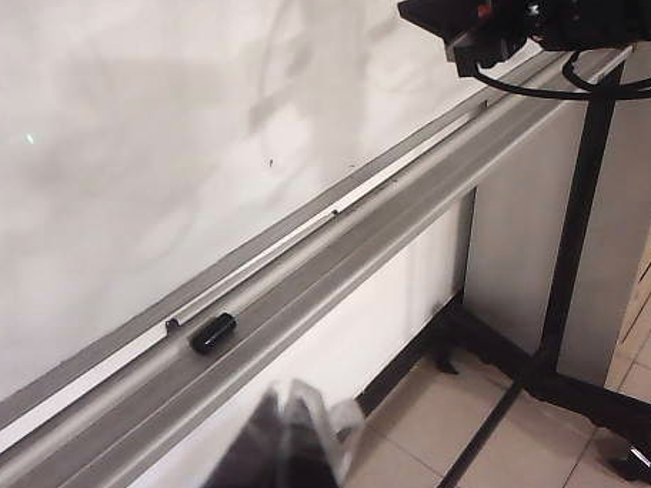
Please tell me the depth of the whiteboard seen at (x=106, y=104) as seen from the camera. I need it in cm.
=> 36.1
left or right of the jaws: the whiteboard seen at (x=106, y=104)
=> left
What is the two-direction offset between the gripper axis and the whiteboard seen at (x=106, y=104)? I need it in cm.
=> 12.4 to the left, 7.0 down
